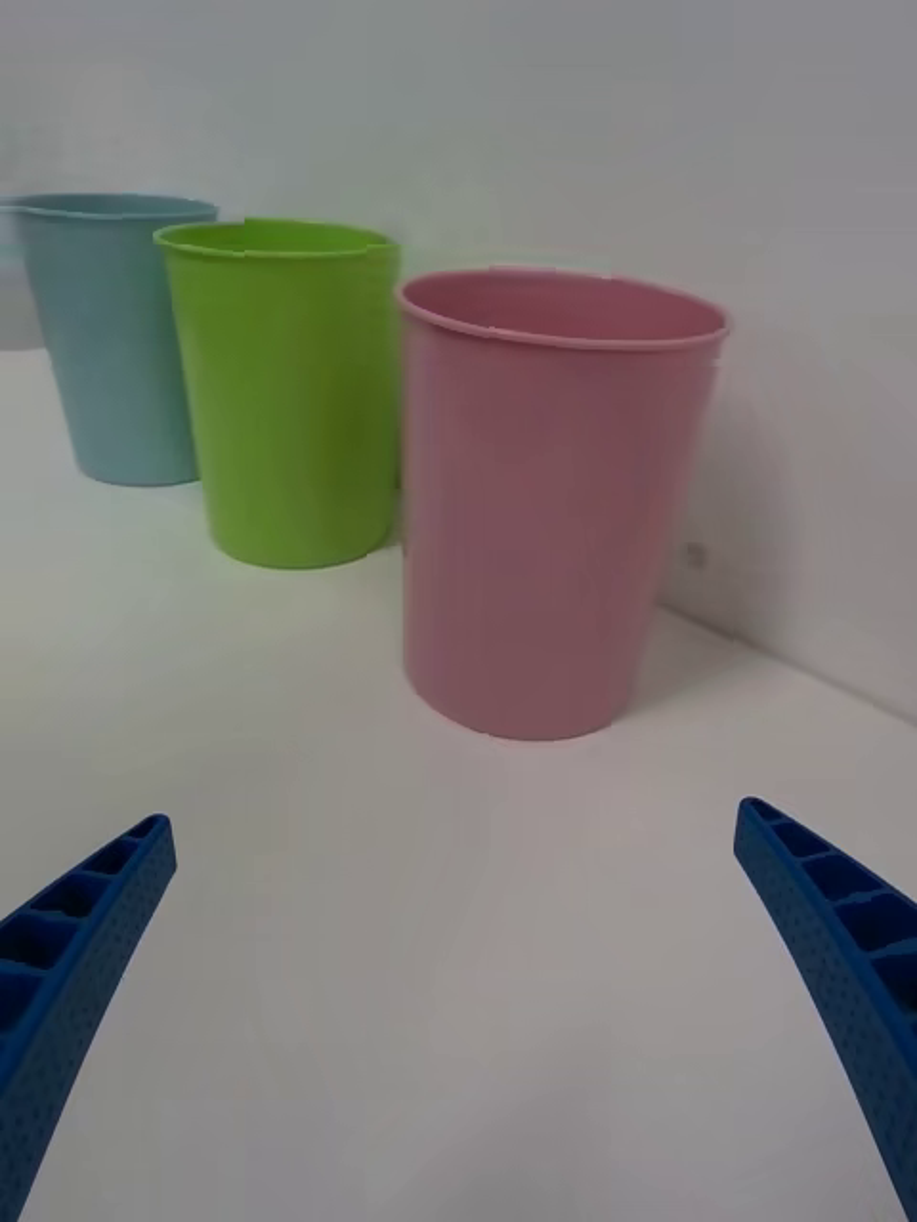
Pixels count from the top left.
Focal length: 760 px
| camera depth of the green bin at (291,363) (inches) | 19 |
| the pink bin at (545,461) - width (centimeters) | 13 |
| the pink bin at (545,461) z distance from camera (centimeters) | 33 |
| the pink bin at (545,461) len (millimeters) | 265 |
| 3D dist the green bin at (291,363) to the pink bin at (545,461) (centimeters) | 23 |
